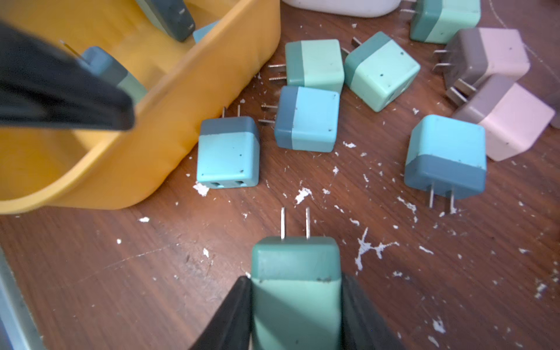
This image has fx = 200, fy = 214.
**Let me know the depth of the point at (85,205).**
I'd estimate 12.1 cm.

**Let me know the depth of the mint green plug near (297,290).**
I'd estimate 9.0 cm.

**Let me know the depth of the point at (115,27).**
I'd estimate 20.6 cm.

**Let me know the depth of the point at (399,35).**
I'd estimate 20.6 cm.

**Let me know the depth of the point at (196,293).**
I'd estimate 14.4 cm.

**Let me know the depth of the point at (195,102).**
I'd estimate 13.6 cm.

